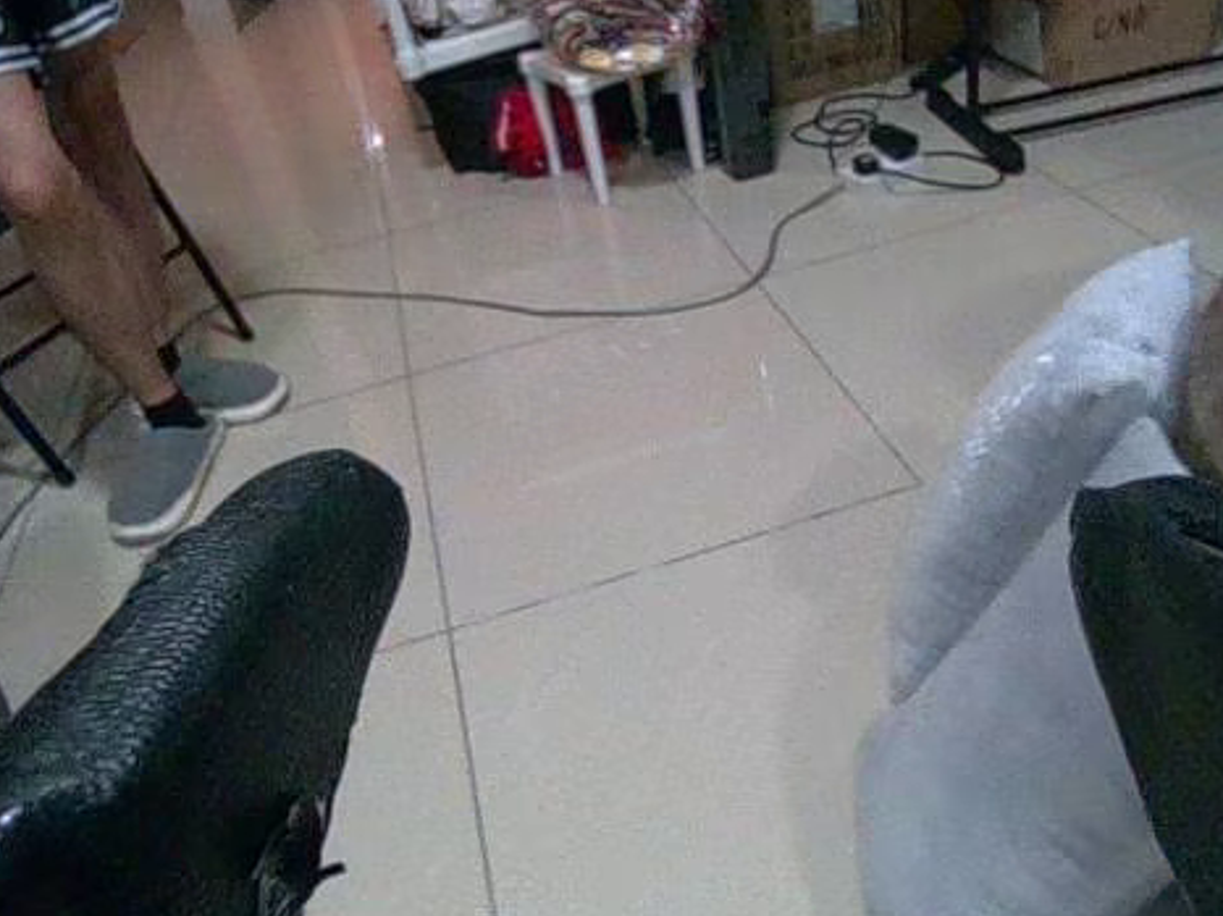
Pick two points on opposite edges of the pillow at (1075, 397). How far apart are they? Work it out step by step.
True span ≈ 37.5 cm
Opposite edges: (895, 598), (1192, 269)
Span in the image = sqrt((1192 - 895)^2 + (598 - 269)^2) = 443 px
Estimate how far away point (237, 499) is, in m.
0.093
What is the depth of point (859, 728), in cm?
98.8
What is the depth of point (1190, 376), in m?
0.757
